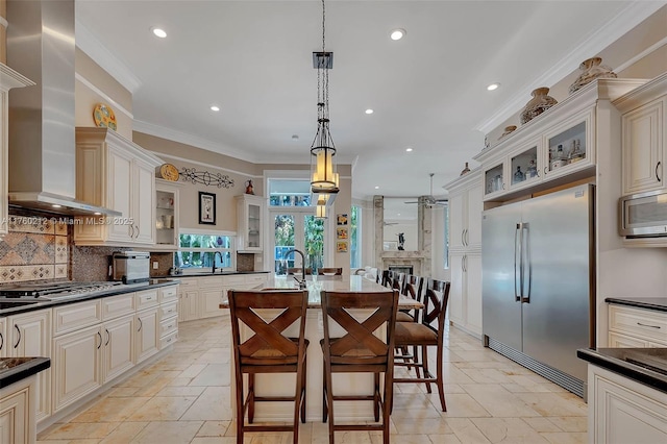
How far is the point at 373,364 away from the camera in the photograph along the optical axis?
1.97 meters

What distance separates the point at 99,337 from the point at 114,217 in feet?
3.76

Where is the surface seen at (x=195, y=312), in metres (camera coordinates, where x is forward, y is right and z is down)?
(5.46, -2.24, 1.46)

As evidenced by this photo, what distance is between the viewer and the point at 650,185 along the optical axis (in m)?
2.37

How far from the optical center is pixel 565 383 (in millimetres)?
2953

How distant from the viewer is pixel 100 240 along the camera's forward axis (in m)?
3.16

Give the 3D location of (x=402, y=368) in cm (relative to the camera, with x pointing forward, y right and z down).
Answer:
(355, 73, 155)

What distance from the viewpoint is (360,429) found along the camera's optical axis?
193cm

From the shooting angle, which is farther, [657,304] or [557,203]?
[557,203]

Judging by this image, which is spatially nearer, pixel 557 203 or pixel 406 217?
pixel 557 203

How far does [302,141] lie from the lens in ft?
19.6

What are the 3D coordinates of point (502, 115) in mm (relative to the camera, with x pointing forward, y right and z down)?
(4559, 2292, -1446)

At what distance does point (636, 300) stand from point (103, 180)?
4.43m

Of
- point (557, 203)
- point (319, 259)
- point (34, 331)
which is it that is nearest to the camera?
point (34, 331)

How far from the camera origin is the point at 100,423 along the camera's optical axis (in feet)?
7.84

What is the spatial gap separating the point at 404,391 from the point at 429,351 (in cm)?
125

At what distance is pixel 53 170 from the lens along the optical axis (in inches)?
99.1

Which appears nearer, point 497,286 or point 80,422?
point 80,422

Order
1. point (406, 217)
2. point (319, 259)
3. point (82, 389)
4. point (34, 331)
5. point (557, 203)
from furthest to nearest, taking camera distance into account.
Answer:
1. point (406, 217)
2. point (319, 259)
3. point (557, 203)
4. point (82, 389)
5. point (34, 331)

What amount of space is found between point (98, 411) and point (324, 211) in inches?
138

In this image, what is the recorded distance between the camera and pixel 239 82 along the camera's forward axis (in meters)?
3.92

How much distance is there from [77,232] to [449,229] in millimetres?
4970

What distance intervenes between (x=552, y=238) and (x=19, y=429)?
3580 millimetres
